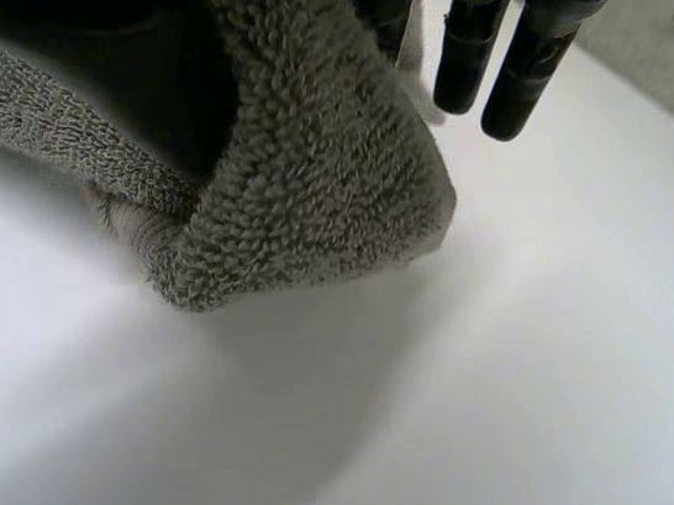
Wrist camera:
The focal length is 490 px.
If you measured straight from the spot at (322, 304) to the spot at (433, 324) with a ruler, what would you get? 7.8 cm.
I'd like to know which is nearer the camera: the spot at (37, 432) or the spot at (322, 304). The spot at (37, 432).
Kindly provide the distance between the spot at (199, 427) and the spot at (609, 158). 44.9 cm.
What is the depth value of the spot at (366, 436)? 28.3 cm.
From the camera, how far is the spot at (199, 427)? 26.3 cm.
